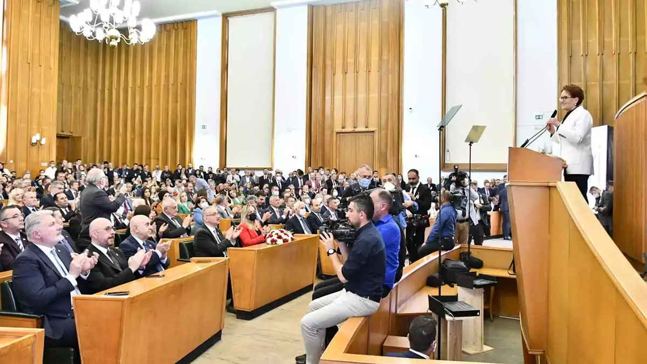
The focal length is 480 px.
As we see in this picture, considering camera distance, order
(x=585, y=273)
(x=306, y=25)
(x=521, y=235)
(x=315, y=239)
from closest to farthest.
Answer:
(x=585, y=273), (x=521, y=235), (x=315, y=239), (x=306, y=25)

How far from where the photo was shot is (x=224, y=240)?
4.72m

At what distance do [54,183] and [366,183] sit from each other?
16.3 ft

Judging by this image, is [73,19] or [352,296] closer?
[352,296]

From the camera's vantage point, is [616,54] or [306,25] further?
[306,25]

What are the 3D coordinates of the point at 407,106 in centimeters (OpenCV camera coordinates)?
(238, -213, 1361)

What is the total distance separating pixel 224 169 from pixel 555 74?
9697mm

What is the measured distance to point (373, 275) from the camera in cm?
297

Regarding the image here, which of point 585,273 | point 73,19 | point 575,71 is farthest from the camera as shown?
point 575,71

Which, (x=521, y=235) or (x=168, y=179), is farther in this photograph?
(x=168, y=179)

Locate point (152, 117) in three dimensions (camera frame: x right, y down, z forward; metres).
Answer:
(-6.04, -2.29, 17.09)

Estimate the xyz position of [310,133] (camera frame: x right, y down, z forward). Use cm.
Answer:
(-40, -148, 1474)

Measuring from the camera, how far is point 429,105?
13.3 meters

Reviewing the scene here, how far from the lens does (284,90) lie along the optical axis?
14922 mm

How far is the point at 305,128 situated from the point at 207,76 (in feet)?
13.6

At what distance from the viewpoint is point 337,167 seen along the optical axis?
14.8m

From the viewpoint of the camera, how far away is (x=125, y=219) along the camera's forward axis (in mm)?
7117

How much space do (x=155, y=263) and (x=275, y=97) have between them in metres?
11.7

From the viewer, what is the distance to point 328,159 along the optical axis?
14.9 meters

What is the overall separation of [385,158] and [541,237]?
1156 cm

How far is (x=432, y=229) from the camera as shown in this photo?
225 inches

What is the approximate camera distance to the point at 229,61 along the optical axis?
15891mm

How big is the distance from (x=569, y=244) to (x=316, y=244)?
4.13 metres
